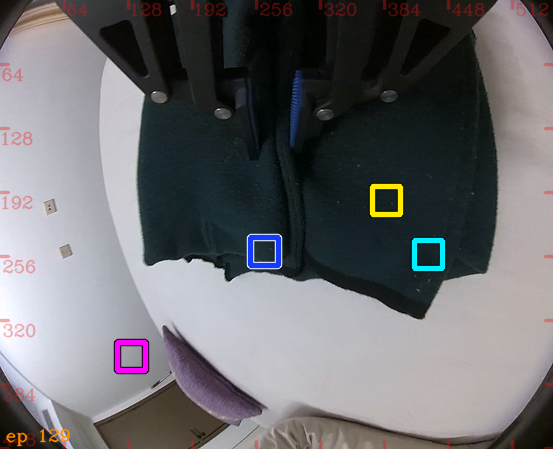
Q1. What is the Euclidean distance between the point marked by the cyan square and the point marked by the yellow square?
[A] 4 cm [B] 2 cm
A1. A

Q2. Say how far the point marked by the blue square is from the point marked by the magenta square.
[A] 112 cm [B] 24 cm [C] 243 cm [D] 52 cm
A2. C

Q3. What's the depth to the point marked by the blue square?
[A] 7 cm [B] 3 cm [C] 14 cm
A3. C

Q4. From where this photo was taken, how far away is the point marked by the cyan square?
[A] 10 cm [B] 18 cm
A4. A

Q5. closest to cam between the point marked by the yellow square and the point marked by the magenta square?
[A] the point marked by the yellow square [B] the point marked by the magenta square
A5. A

